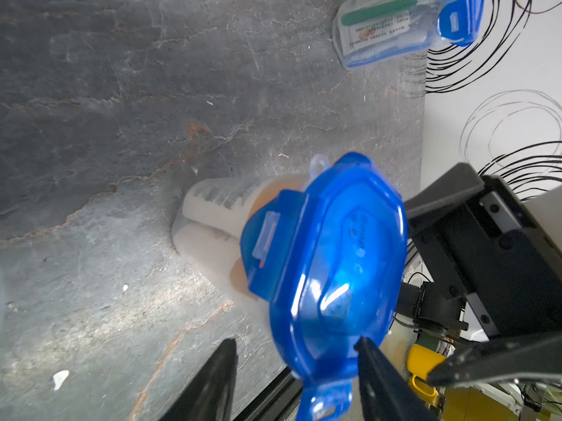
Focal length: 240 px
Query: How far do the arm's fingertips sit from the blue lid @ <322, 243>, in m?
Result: My estimate: 0.042 m.
